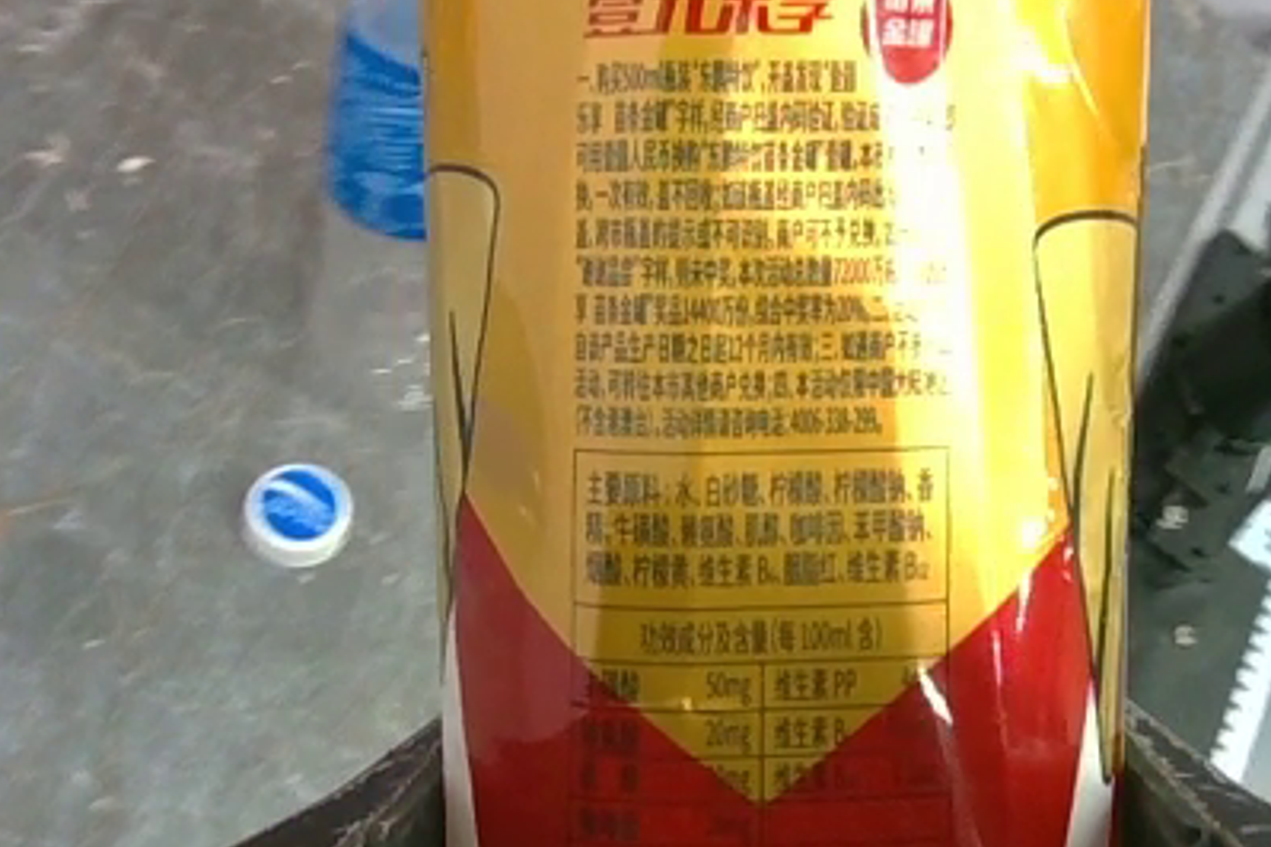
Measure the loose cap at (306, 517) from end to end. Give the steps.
Physical size ≈ 3.2 cm
Opposite edges: (243, 517), (351, 517)
Apparent size = 351 - 243 = 108 px
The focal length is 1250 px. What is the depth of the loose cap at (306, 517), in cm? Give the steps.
Depth = focal length × physical size / apparent size = 1250 × 3.2 / 108 = 37.0 cm
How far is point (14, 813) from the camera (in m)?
0.343
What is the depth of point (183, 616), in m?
0.379
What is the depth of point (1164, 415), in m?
0.584
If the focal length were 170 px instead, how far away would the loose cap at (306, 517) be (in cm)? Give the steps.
Depth = focal length × physical size / apparent size = 170 × 3.2 / 108 = 5.0 cm
